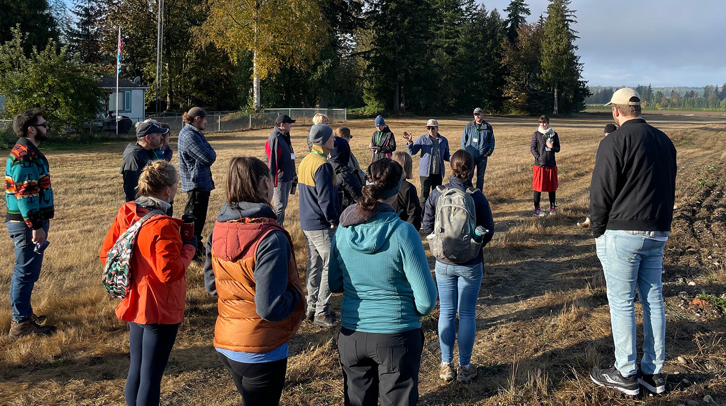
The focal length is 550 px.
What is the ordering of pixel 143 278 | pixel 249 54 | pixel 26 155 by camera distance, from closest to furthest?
pixel 143 278, pixel 26 155, pixel 249 54

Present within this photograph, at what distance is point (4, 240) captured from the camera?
30.5ft

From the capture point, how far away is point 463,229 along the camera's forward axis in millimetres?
4094

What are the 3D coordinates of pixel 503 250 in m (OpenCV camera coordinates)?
(2.06, 0.70, 8.12)

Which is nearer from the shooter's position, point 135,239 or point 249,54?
point 135,239

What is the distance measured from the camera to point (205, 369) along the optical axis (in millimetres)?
4664

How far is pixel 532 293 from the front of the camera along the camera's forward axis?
6508 millimetres

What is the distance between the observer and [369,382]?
3.07 metres

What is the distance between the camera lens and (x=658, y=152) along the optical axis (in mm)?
3855

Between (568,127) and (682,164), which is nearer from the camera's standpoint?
(682,164)

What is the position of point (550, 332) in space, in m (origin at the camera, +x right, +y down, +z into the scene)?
(1.78, 1.23, 5.24)

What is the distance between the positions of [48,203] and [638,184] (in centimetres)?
499

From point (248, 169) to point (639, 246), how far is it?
273 cm

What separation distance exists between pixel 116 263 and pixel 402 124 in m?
40.3

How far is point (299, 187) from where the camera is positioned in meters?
5.47

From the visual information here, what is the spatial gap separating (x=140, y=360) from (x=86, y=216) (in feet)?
29.7

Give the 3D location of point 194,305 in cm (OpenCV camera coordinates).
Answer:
(-185, 112, 605)

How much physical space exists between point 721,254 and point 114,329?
25.5ft

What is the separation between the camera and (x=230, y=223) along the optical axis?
9.77 ft

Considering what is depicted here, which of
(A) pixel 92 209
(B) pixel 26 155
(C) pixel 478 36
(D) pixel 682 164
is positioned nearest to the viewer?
(B) pixel 26 155

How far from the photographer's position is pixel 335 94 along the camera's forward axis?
163 ft

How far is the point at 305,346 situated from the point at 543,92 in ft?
210

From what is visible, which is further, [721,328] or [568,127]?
[568,127]
